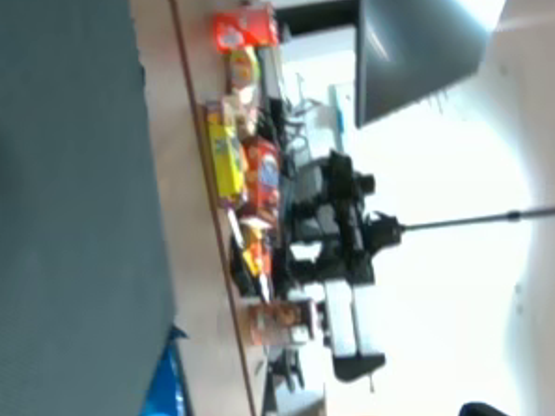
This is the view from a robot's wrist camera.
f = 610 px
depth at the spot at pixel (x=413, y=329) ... 10 ft
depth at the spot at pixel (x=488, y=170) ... 9 ft
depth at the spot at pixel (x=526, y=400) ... 10 ft
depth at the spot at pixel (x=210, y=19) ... 3 ft
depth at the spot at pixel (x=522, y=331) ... 10 ft
